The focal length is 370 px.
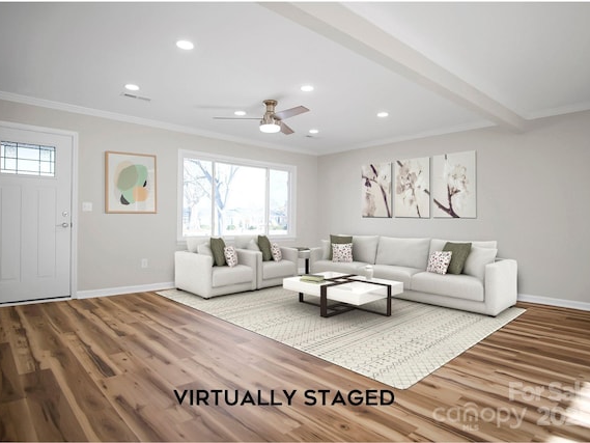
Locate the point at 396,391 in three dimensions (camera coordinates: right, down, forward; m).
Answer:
(0.66, 1.10, 2.42)

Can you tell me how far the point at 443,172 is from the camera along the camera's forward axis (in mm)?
5929

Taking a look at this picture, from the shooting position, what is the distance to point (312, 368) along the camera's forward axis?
2.75m

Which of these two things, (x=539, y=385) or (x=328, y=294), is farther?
(x=328, y=294)

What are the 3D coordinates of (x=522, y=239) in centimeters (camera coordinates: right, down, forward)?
(312, 24, 517)

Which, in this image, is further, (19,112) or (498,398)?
(19,112)

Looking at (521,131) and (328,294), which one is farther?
(521,131)

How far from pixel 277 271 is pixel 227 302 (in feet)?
3.85

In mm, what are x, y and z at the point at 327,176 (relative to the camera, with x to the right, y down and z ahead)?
(672, -938, 7797)

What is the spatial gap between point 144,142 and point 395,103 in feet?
11.8

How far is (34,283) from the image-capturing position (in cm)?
454

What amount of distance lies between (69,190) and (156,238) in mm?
1332

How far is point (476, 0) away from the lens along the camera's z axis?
2521mm

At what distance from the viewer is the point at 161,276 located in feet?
18.4

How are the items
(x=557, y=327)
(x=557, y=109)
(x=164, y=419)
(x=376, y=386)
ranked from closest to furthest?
1. (x=164, y=419)
2. (x=376, y=386)
3. (x=557, y=327)
4. (x=557, y=109)

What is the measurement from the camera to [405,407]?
2.23 m

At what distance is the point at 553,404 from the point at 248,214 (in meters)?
5.44

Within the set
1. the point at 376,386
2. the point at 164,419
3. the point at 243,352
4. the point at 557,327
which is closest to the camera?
the point at 164,419

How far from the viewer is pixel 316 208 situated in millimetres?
8026

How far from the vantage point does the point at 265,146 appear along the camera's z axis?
276 inches

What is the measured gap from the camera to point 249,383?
2.50 m

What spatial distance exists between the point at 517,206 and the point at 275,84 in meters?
3.75

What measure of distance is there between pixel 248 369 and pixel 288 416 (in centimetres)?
69
